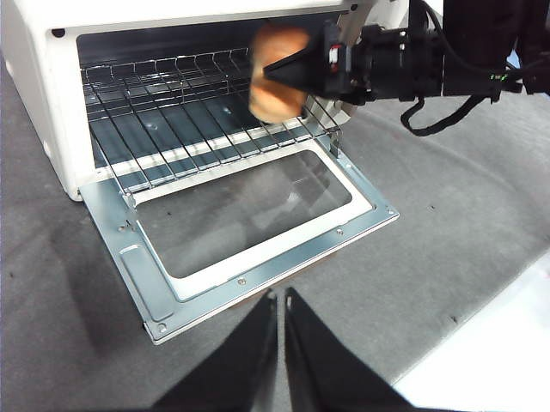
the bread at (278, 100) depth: 41.8 cm
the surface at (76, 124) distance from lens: 29.7 cm
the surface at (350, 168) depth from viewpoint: 47.9 cm
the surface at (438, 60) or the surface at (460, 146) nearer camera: The surface at (438, 60)
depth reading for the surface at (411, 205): 52.0 cm
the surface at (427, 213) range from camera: 52.0 cm
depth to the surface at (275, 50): 37.7 cm
